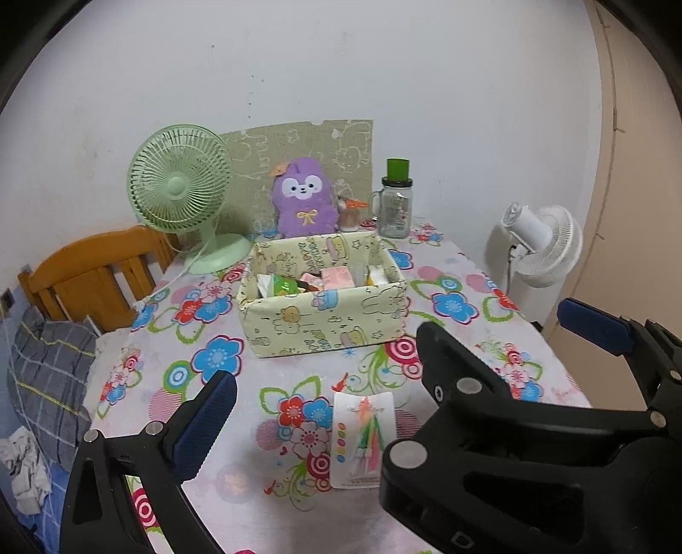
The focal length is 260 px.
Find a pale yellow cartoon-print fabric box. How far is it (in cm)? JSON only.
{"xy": [346, 318], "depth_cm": 30.8}
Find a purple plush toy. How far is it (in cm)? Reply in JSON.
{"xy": [301, 193], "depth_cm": 55.1}
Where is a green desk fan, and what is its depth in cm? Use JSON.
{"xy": [178, 174], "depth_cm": 35.4}
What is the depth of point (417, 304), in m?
0.419
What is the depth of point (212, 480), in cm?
20.1
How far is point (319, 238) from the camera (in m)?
0.405
